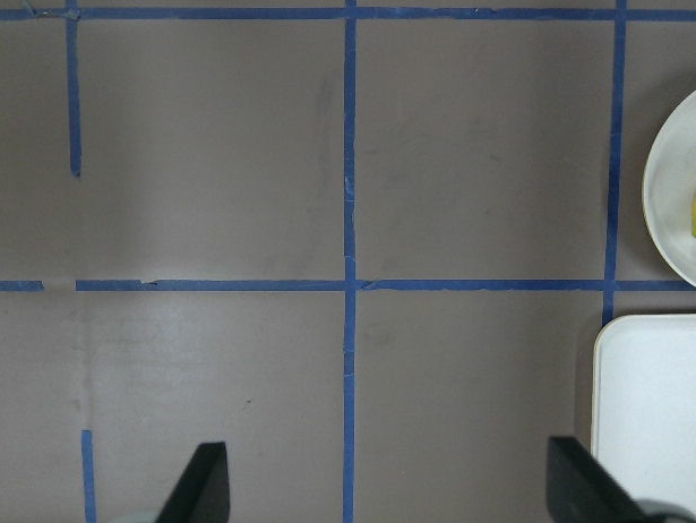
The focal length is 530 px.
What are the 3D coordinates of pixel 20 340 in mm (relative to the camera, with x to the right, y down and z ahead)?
(-301, 73, 482)

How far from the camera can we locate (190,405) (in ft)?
1.610

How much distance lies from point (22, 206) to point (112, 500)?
287 millimetres

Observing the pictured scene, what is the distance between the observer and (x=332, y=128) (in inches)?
18.35

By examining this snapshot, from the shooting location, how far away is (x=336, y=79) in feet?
1.515

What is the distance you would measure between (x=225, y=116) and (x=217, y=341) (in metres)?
0.203

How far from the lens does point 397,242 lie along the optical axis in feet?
1.566

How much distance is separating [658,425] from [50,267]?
581 millimetres

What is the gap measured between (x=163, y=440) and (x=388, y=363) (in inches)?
8.81

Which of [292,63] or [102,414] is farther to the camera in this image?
[102,414]

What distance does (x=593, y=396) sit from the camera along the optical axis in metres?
0.490

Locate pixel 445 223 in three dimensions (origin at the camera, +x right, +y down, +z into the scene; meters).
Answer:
(0.088, -0.034, 0.476)

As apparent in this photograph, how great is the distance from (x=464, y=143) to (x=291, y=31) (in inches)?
7.10

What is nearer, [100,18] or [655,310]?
[100,18]

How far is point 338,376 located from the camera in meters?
0.489

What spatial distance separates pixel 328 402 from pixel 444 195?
0.219 metres

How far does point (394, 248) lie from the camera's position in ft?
1.567

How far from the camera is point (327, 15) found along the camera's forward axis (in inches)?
17.96

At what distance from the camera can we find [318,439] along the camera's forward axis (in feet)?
1.625

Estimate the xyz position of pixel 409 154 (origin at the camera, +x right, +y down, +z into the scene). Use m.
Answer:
(0.054, -0.095, 0.469)
